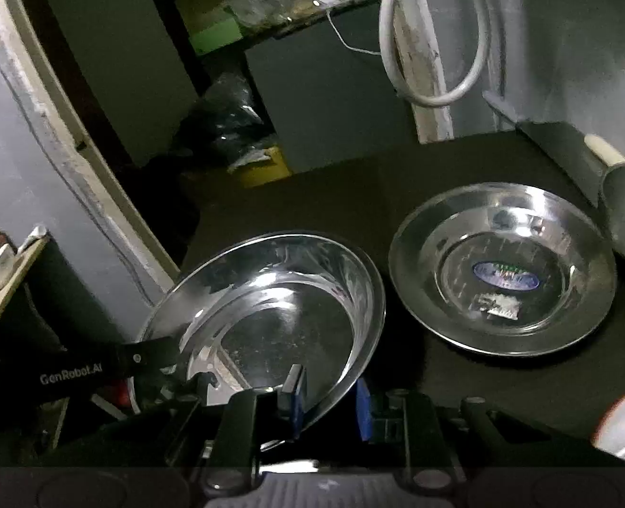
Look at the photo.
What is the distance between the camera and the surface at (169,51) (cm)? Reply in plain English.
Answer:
The surface at (169,51) has a depth from the camera of 153.8 centimeters.
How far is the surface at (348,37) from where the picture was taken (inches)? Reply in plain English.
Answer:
Along the camera's viewing axis, the surface at (348,37) is 33.1 inches out.
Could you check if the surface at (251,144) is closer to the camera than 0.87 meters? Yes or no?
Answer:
no
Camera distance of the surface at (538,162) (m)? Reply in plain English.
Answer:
In this image, the depth of the surface at (538,162) is roughly 0.300 meters.
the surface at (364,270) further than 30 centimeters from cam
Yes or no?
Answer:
no
